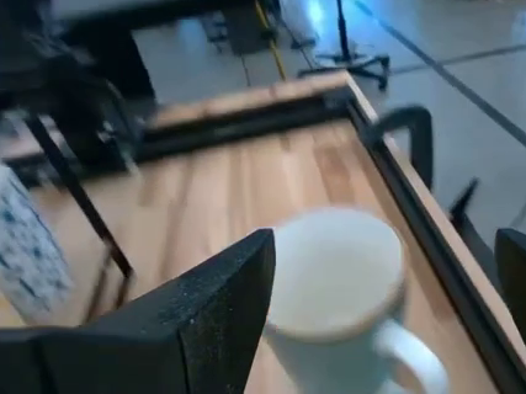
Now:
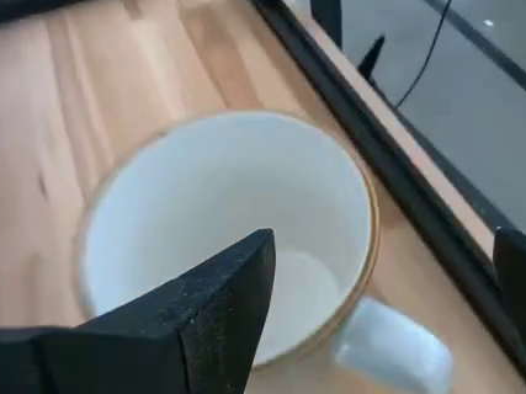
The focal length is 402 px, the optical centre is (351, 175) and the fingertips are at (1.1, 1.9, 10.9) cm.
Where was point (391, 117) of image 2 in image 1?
[454, 234]
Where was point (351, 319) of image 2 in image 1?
[378, 328]
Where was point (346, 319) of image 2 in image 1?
[375, 327]
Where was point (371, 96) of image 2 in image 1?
[441, 218]
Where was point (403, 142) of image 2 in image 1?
[460, 254]
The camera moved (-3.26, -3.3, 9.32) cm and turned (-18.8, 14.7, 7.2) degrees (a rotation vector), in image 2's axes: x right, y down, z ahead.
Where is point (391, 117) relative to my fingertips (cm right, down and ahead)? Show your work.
In image 1: (454, 234)
Lens distortion: small
With the camera's turn undone = (454, 234) rotated by (18.8, -14.7, -7.2) degrees = (347, 94)
Shift in x = 347 − 391 = -44 px
Pixels from centre = 347 − 351 = -4 px
Depth = (focal length × move right − pixels from centre × move ahead) / shift = (402 × (-3.26) − (-4) × 9.32) / (-44) = (-1310.52 − (-37.28)) / (-44) = -1273.24 / (-44) = 28.9 cm
Right of the camera = (x − centre x) × depth / focal length = (391 − 351) × 28.9 / 402 = 2.9 cm
Down from the camera = (y − centre y) × depth / focal length = (117 − 175) × 28.9 / 402 = -4.2 cm
Offset = (right, down, depth) − fingertips = (2.9, -4.2, 28.9) − (1.1, 1.9, 10.9) = (1.8, -6.1, 18.0) cm
Between the fingers? no
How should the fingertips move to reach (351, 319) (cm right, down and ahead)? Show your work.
In image 1: (378, 328)
Lens distortion: small
With the camera's turn undone = (378, 328) rotated by (18.8, -14.7, -7.2) degrees = (285, 192)
Shift in y = 192 − 319 = -127 px
Pixels from centre = 192 − 175 = 17 px
Depth = (focal length × move down − pixels from centre × move ahead) / shift = (402 × (-3.3) − 17 × 9.32) / (-127) = (-1326.6 − 158.44) / (-127) = -1485.04 / (-127) = 11.7 cm
Right of the camera = (x − centre x) × depth / focal length = (351 − 351) × 11.7 / 402 = 0.0 cm
Down from the camera = (y − centre y) × depth / focal length = (319 − 175) × 11.7 / 402 = 4.2 cm
Offset = (right, down, depth) − fingertips = (0.0, 4.2, 11.7) − (1.1, 1.9, 10.9) = (-1.1, 2.3, 0.8) cm
Between the fingers? no
